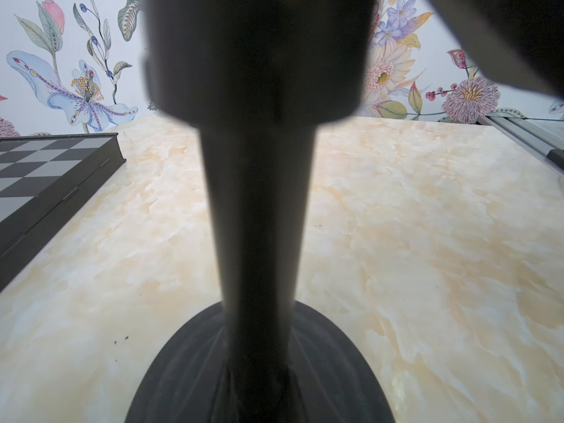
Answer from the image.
| tool-frame move to the chessboard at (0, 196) (inches) | 8.4 left, 0.2 up, 4.6 forward |
